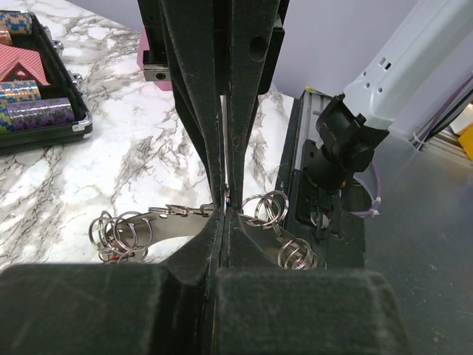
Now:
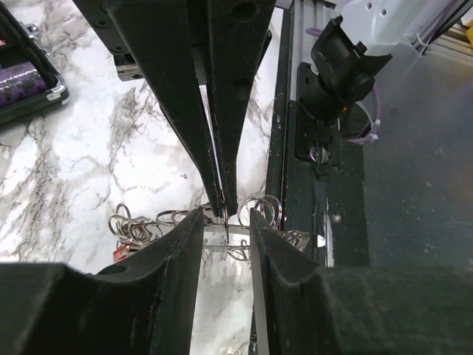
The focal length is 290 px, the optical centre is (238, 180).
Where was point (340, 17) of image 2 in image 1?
[342, 94]
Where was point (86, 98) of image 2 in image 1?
[106, 137]
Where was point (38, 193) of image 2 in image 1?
[35, 210]
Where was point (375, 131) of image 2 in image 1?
[376, 207]
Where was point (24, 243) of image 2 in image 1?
[4, 256]
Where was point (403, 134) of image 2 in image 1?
[404, 215]
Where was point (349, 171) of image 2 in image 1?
[349, 241]
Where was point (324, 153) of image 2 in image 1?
[325, 219]
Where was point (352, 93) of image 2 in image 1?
[353, 161]
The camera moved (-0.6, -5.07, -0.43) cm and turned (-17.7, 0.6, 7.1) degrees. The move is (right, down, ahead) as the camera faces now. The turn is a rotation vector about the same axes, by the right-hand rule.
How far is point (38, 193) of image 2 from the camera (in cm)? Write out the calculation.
Match in image 1: (35, 210)
Lens distortion: small
Corrected for the turn = (35, 210) rotated by (17.7, -0.6, -7.1) degrees = (30, 145)
Shift in y = 145 − 193 = -48 px
Pixels from centre = 145 − 180 = -35 px
Depth = (focal length × move down − pixels from centre × move ahead) ÷ shift = (290 × (-5.07) − (-35) × (-0.43)) ÷ (-48) = (-1470.3 − 15.05) ÷ (-48) = -1485.35 ÷ (-48) = 30.9 cm
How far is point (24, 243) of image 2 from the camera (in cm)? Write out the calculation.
Match in image 1: (4, 256)
Lens distortion: small
Corrected for the turn = (4, 256) rotated by (17.7, -0.6, -7.1) degrees = (15, 192)
Shift in y = 192 − 243 = -51 px
Pixels from centre = 192 − 180 = 12 px
Depth = (focal length × move down − pixels from centre × move ahead) ÷ shift = (290 × (-5.07) − 12 × (-0.43)) ÷ (-51) = (-1470.3 − (-5.16)) ÷ (-51) = -1465.14 ÷ (-51) = 28.7 cm
